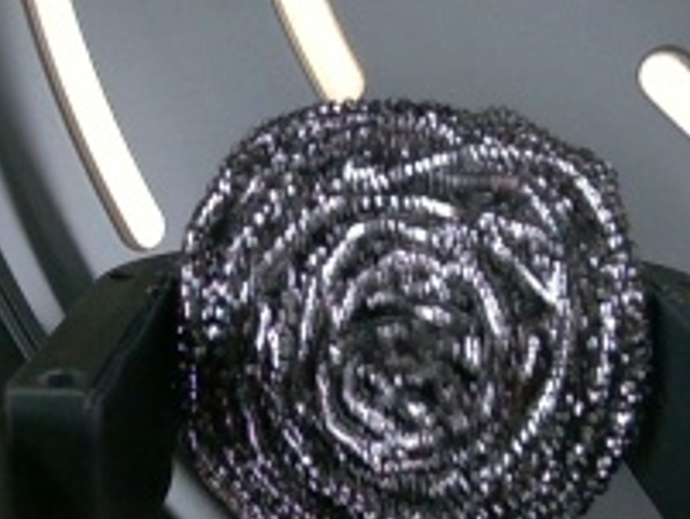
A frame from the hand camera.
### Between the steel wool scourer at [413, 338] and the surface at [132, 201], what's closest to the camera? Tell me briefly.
The steel wool scourer at [413, 338], by the look of it.

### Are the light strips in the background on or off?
They look lit

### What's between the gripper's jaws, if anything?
A shiny metal scouring pad is between the jaws.

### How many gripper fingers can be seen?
Two

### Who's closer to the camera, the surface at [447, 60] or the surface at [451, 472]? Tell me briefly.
The surface at [451, 472] is in front.

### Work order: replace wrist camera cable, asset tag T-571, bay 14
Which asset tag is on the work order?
T-571

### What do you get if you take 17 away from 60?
Taking 17 away from 60 gives 43.

